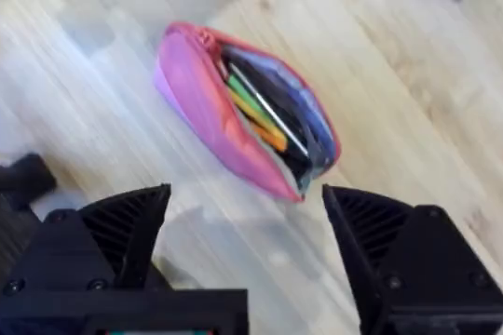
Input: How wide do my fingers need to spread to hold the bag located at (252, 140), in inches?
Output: 4.7
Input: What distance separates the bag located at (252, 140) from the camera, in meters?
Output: 0.335
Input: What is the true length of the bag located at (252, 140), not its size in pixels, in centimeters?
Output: 22.4
